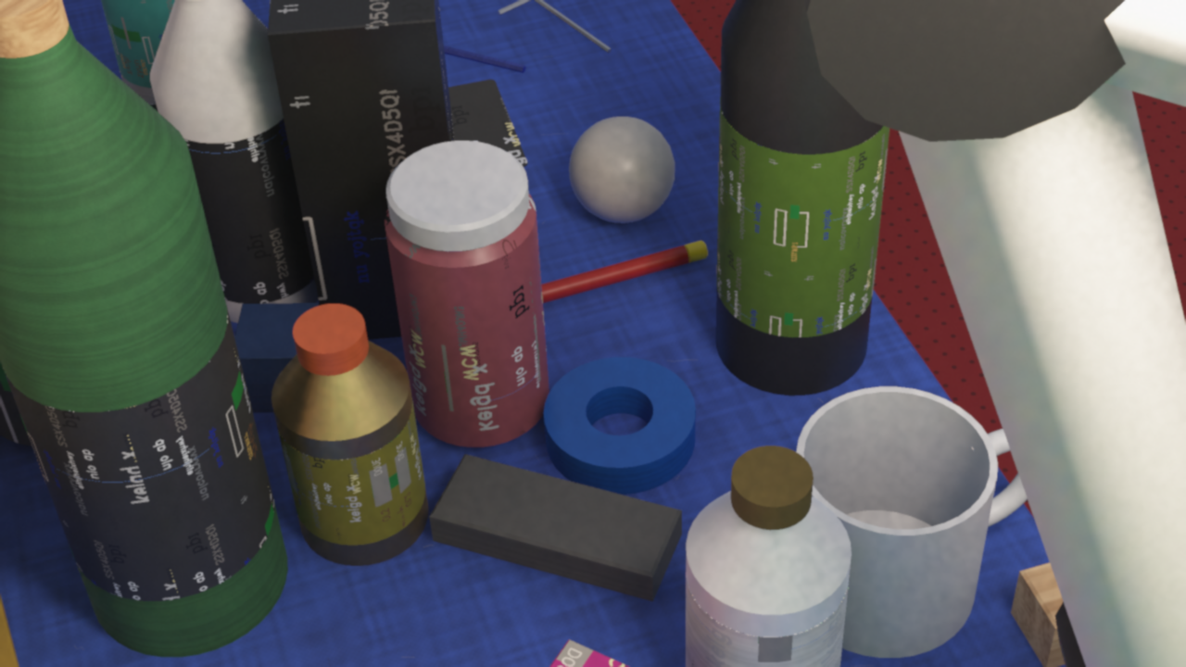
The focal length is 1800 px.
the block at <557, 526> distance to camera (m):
0.800
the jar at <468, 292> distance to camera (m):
0.785
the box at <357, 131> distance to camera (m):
0.825
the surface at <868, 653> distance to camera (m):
0.767
